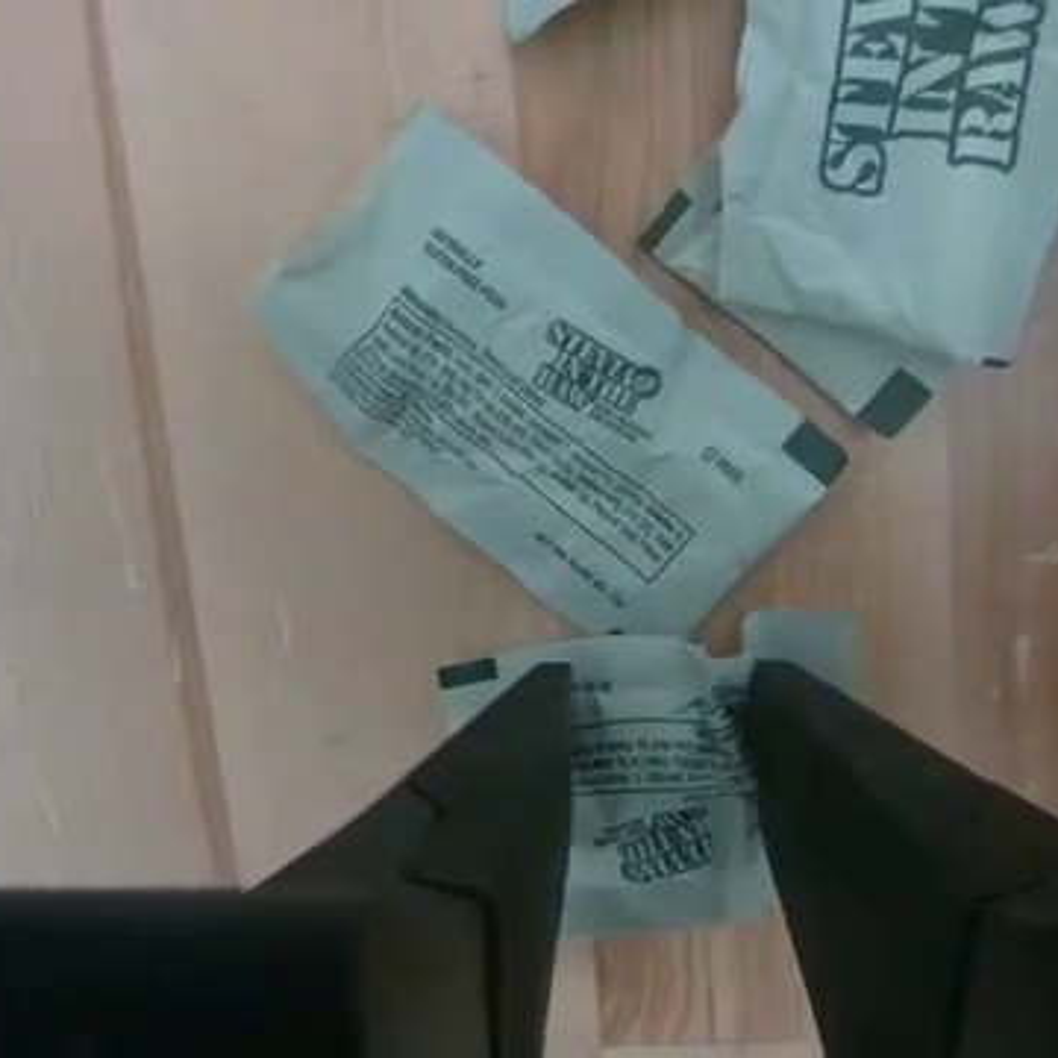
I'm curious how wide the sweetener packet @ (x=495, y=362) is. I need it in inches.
1.3 inches.
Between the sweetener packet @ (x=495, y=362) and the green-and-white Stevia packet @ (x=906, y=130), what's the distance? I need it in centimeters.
4.7 centimeters.
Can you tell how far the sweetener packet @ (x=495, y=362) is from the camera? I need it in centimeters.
10.3 centimeters.
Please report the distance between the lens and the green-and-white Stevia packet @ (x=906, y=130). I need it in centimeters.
9.1 centimeters.
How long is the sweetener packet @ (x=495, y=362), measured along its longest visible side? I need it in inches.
2.3 inches.
